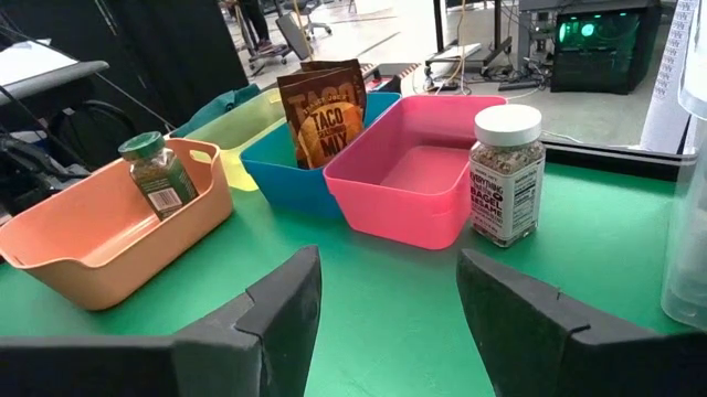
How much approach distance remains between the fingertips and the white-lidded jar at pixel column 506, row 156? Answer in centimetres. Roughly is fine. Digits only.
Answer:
16
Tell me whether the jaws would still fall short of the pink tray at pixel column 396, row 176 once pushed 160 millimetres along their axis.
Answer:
Yes
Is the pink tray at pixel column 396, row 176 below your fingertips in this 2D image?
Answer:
No
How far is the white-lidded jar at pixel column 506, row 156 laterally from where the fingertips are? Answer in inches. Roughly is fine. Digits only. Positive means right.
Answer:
4
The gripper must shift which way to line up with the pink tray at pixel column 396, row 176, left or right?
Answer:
right
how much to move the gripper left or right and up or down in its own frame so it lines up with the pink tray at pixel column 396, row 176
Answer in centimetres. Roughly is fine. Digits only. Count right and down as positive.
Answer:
3, 7
